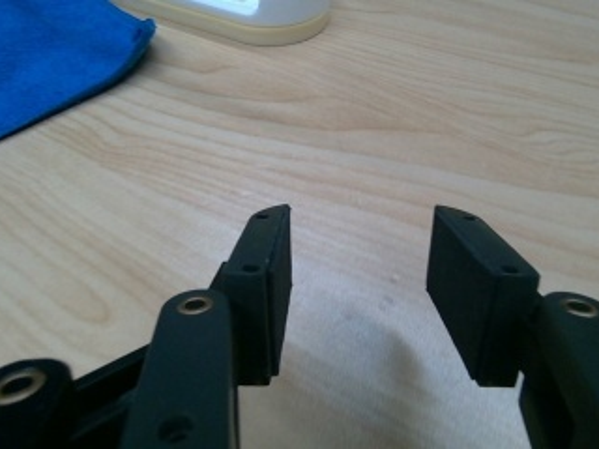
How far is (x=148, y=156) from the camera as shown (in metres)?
0.173

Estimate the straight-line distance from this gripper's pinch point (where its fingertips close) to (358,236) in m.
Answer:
0.033

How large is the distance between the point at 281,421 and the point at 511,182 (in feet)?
0.402

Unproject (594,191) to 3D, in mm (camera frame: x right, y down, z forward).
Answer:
(116, -13, 151)

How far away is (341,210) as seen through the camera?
0.497 ft

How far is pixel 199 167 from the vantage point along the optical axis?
0.168 metres

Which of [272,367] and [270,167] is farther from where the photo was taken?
[270,167]

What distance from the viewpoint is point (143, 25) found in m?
0.214

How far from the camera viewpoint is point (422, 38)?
224mm

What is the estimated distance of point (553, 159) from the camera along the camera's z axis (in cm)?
16.3

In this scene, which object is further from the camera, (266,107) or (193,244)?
(266,107)

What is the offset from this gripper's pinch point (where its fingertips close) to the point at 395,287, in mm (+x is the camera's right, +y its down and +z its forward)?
(15, 14, 20)

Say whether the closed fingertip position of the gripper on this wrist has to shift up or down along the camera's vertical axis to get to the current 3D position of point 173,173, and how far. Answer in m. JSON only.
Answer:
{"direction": "up", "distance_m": 0.027}

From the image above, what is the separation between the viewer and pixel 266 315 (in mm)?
74

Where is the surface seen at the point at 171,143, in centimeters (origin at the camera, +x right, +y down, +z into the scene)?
(-5.5, -3.5, 17.8)

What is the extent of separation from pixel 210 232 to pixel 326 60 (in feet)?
0.391

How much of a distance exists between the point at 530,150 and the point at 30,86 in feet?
0.765

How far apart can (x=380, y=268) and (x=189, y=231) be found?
69 mm

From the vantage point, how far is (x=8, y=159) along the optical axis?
0.176 meters

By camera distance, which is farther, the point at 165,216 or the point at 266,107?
the point at 266,107

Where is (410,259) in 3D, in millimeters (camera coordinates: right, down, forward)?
(38, 12, 138)

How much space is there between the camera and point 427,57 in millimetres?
211

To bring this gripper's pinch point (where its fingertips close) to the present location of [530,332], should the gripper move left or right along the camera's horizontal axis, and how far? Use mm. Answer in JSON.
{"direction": "right", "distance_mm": 24}

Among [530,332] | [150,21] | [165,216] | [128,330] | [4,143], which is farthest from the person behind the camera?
[150,21]

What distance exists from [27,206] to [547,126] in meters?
0.218

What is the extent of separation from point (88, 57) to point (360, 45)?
0.468ft

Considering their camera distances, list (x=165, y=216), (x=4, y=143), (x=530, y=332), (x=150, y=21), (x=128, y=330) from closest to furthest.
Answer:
1. (x=530, y=332)
2. (x=128, y=330)
3. (x=165, y=216)
4. (x=4, y=143)
5. (x=150, y=21)
